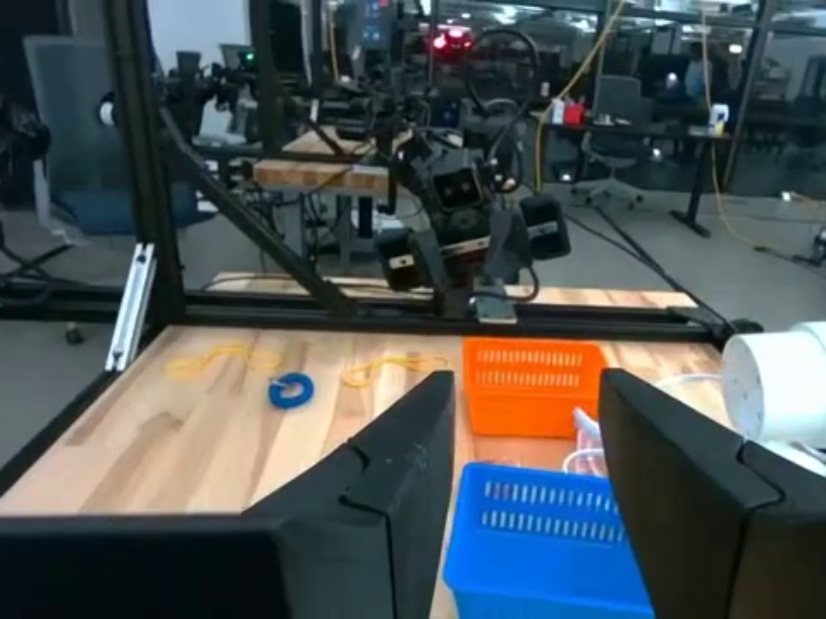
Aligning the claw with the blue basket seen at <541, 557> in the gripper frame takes 3.0 cm right and 26.6 cm down.
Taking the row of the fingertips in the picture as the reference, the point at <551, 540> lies below it.
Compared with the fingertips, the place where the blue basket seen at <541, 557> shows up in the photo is lower.
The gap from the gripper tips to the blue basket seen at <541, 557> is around 35.4 cm.
